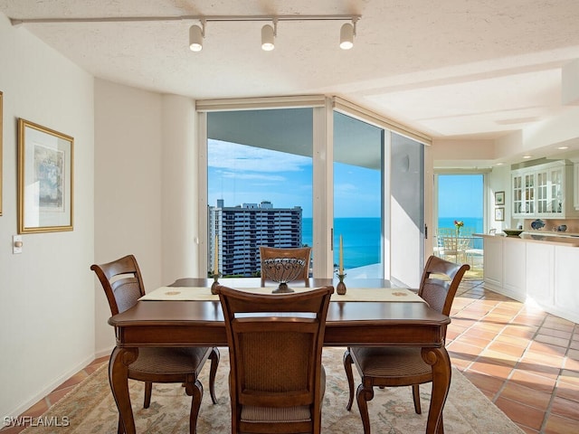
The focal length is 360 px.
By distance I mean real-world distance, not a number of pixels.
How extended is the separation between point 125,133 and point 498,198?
8089mm

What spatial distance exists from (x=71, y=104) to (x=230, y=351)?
8.19ft

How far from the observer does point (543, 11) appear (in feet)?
6.89

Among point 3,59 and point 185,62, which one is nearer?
point 3,59

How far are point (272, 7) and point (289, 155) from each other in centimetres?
190

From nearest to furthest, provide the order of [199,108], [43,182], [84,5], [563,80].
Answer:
[84,5] → [43,182] → [563,80] → [199,108]

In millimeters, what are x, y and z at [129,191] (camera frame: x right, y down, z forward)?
(-1474, -238, 3283)

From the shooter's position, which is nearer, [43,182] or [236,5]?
[236,5]

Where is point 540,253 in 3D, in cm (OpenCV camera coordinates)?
(321, 47, 454)

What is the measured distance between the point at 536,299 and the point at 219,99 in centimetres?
463

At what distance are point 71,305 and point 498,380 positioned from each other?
3.28m

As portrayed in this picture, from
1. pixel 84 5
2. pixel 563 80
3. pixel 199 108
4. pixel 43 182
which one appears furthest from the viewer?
pixel 199 108

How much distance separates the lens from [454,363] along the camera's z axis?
9.53 ft

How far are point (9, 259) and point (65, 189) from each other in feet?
2.33

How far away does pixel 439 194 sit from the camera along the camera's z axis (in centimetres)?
921

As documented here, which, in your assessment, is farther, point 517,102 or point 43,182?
point 517,102

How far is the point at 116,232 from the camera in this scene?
10.5 ft

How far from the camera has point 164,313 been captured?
1654mm

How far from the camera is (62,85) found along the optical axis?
2.68 metres

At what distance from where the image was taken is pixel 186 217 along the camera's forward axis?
3613 millimetres

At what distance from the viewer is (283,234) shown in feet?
12.8

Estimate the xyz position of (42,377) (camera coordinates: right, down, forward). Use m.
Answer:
(-1.68, 1.09, 2.42)

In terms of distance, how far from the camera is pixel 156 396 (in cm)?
236
